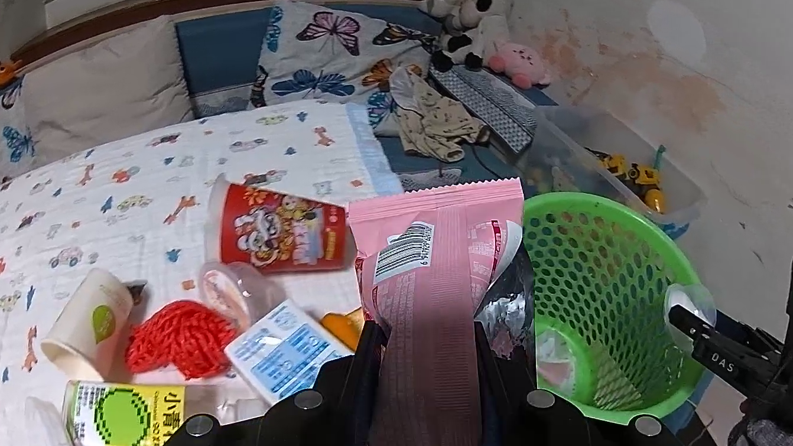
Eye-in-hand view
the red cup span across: 6cm
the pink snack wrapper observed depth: 13cm
